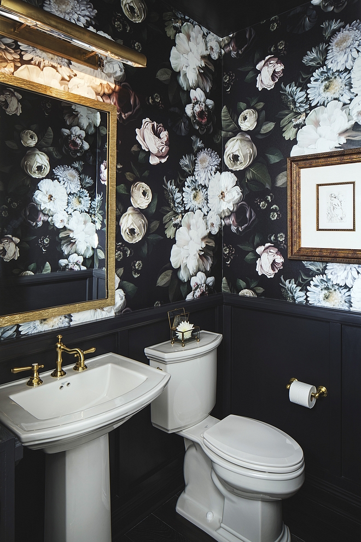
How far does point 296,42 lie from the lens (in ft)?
6.67

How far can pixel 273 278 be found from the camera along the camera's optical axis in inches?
87.0

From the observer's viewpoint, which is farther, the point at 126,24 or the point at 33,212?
the point at 126,24

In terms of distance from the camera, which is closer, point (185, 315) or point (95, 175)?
point (95, 175)

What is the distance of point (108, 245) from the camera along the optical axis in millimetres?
1749

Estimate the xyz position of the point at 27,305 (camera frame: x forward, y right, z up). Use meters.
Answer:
(1.49, -0.59, -0.13)

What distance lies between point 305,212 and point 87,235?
3.73ft

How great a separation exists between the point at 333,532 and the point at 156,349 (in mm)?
1202

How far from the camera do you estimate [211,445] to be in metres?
1.73

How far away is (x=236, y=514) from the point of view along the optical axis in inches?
68.7

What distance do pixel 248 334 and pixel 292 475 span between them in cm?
87

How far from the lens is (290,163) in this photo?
6.82 feet

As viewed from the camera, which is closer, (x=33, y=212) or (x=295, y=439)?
(x=33, y=212)

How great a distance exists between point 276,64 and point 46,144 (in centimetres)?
137

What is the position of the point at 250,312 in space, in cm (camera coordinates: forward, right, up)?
(231, 42, -25)

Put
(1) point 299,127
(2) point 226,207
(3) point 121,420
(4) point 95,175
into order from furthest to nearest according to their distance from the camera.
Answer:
(2) point 226,207 → (1) point 299,127 → (4) point 95,175 → (3) point 121,420

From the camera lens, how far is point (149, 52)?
1.92 meters

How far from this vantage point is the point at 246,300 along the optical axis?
91.0 inches

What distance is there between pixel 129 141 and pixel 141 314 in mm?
839

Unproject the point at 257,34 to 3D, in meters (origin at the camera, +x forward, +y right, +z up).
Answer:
(2.19, 0.44, 1.34)

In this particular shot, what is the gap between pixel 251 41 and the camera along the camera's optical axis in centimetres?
222

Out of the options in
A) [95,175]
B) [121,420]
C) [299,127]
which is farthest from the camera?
[299,127]

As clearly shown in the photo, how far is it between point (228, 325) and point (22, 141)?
1.55 m
